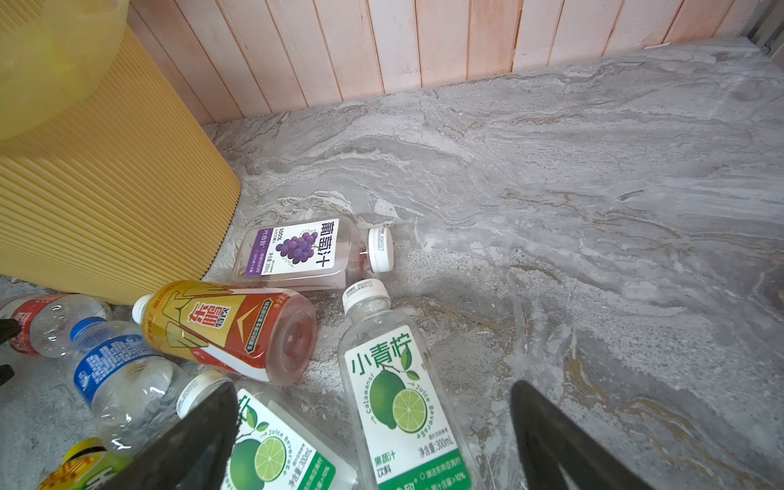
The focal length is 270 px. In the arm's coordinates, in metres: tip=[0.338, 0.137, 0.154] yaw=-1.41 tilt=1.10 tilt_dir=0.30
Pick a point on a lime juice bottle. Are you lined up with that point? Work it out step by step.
Lime juice bottle: at (412, 448)
Spot straight below the gripper: (410, 418)
Offset right in the picture ≈ 0.000 m
Offset up in the picture ≈ -0.014 m
Picture right, in the arm's axes = (cos(yaw), sin(yaw)) = (cos(-1.41), sin(-1.41)) = (0.160, -0.987)
Picture up, in the arm's axes = (-sin(yaw), cos(yaw)) = (0.987, 0.160)
Move = offset right × picture right + offset up × picture up = 0.000 × (0.160, -0.987) + (-0.014) × (0.987, 0.160) = (-0.014, -0.002) m
Target = tip + move = (0.338, 0.137) + (-0.014, -0.002) = (0.324, 0.135) m
Distance to move = √((-0.014)² + (-0.002)²) = 0.014 m
Lined up (within 0.02 m)? 0.014 < 0.02, so yes
